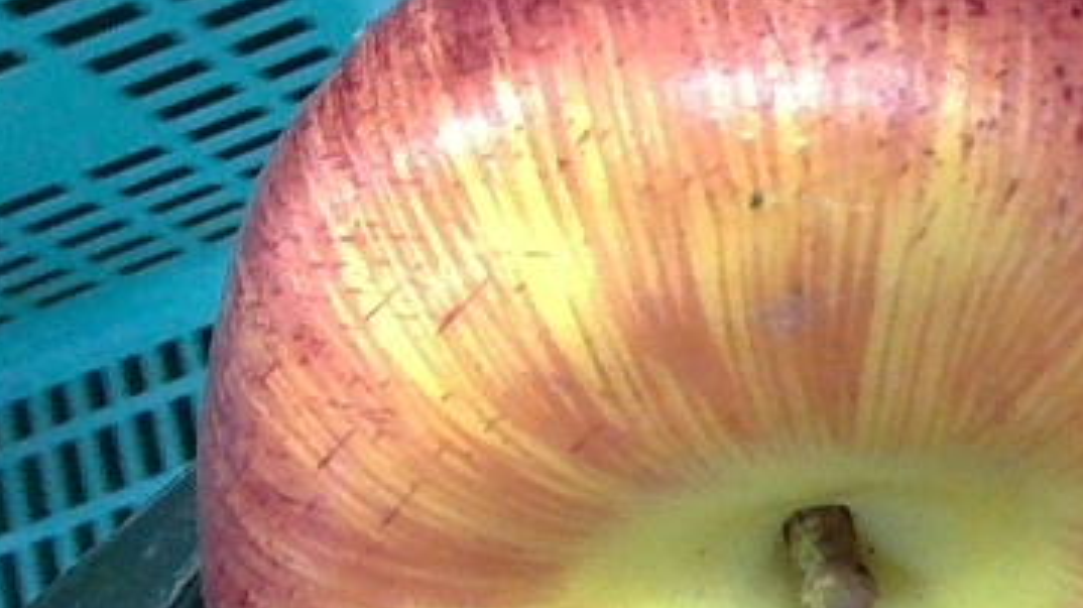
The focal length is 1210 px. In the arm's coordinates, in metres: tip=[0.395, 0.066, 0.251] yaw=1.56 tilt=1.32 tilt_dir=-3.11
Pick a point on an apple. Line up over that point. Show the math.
Apple: pixel (836, 379)
Going straight down, the gripper lands at: (800, 414)
Error right in the picture ≈ 0.004 m
Error up in the picture ≈ -0.022 m, ignoring height (the point only appears above the landing spot because of the viewpoint)
Picture right, in the arm's axes = (cos(yaw), sin(yaw)) = (cos(1.56), sin(1.56)) = (0.011, 1.000)
Picture up, in the arm's axes = (-sin(yaw), cos(yaw)) = (-1.000, 0.011)
Move = error right · picture right + error up · picture up = 0.004 · (0.011, 1.000) + (-0.022) · (-1.000, 0.011) = (0.022, 0.004) m
New position = tip + move = (0.395, 0.066) + (0.022, 0.004) = (0.417, 0.070) m
Distance to move = √(0.022² + 0.004²) = 0.022 m
Lined up to begin with (within 0.02 m)? 0.022 ≥ 0.02, so no
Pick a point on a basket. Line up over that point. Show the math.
Basket: pixel (34, 40)
Going straight down, the gripper lands at: (800, 414)
Error right in the picture ≈ -0.172 m
Error up in the picture ≈ 0.150 m
Picture right, in the arm's axes = (cos(yaw), sin(yaw)) = (cos(1.56), sin(1.56)) = (0.011, 1.000)
Picture up, in the arm's axes = (-sin(yaw), cos(yaw)) = (-1.000, 0.011)
Move = error right · picture right + error up · picture up = -0.172 · (0.011, 1.000) + 0.150 · (-1.000, 0.011) = (-0.152, -0.170) m
New position = tip + move = (0.395, 0.066) + (-0.152, -0.170) = (0.243, -0.104) m
Distance to move = √((-0.152)² + (-0.170)²) = 0.228 m
Lined up to begin with (within 0.02 m)? 0.228 ≥ 0.02, so no
